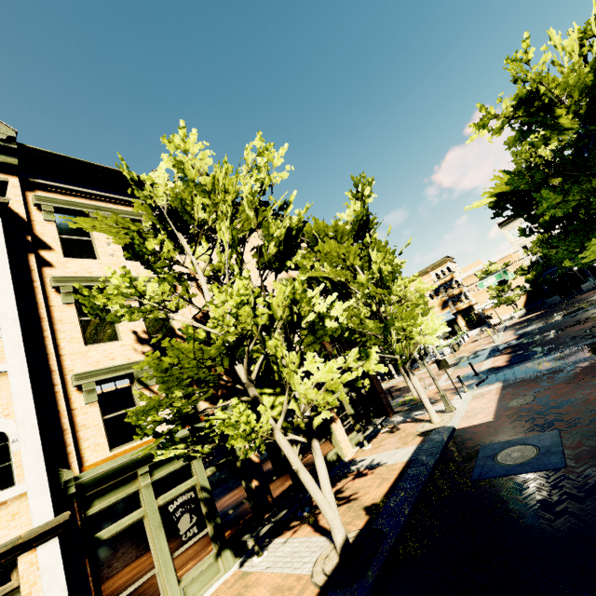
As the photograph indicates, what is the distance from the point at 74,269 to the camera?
30.7 ft

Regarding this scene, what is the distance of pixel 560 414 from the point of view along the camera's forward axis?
8820 mm

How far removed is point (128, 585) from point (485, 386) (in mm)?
17070

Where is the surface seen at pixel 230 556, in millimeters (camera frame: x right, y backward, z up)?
(-1890, -8344, -7236)

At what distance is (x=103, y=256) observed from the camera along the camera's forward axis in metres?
10.2

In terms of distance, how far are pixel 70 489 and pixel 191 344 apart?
4.82 metres

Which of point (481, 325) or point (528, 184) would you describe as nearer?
point (528, 184)

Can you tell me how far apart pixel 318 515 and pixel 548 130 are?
47.3ft

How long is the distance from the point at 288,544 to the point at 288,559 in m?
0.77

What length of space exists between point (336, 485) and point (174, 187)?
1129 centimetres

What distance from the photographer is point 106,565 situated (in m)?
12.2

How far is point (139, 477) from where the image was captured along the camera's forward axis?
7766mm

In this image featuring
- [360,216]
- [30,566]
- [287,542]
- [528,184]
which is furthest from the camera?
[360,216]

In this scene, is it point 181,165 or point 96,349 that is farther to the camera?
point 96,349

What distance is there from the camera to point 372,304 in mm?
14758

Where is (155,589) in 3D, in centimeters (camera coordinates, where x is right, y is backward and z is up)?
(-441, -919, -897)

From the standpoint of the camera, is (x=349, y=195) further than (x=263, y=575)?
Yes

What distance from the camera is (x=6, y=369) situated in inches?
255

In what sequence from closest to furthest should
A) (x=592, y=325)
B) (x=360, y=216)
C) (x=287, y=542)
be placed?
(x=287, y=542)
(x=360, y=216)
(x=592, y=325)

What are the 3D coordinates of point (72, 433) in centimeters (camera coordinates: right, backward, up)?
(-562, -741, -337)

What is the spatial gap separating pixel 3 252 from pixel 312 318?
786 centimetres

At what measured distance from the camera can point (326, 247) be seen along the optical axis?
525 inches

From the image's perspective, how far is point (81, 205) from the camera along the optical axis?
1038cm
